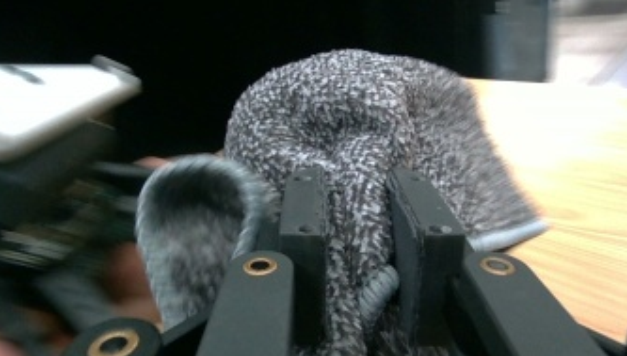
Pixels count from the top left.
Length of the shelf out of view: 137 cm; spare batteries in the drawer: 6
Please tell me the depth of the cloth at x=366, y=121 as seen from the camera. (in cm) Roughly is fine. 11 centimeters
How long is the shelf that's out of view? 137 cm
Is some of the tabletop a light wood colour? Yes, it is.
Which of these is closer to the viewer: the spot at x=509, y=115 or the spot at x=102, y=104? the spot at x=102, y=104
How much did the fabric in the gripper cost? I can't tell from the photo.
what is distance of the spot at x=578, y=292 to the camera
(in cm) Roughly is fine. 25 centimeters
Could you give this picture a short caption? Gripper holding a fuzzy grey cloth
